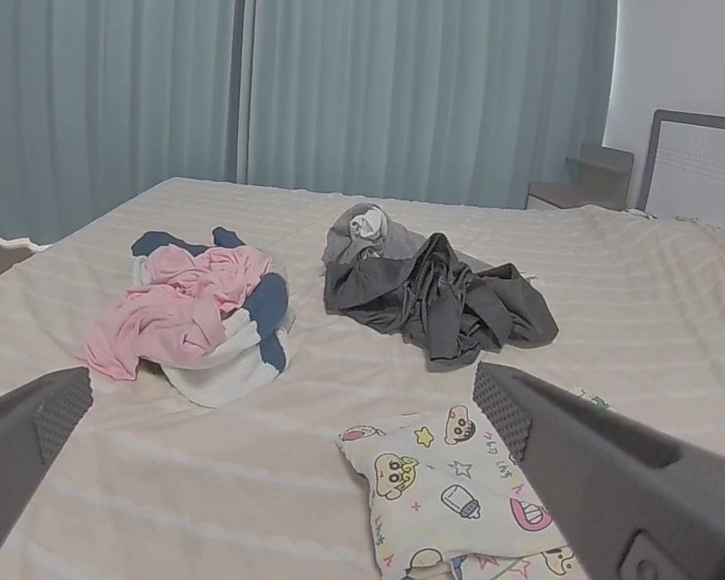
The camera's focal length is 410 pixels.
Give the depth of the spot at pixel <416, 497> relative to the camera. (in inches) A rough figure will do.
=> Depth: 14 in.
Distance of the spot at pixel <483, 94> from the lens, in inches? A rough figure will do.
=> Roughly 63 in from the viewpoint.
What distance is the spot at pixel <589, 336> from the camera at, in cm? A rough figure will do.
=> Estimated at 73 cm.
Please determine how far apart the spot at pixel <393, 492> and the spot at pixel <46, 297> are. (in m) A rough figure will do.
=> They're about 0.62 m apart.
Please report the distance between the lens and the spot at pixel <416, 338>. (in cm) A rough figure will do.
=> Somewhere near 65 cm.
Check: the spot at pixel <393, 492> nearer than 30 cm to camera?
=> nope
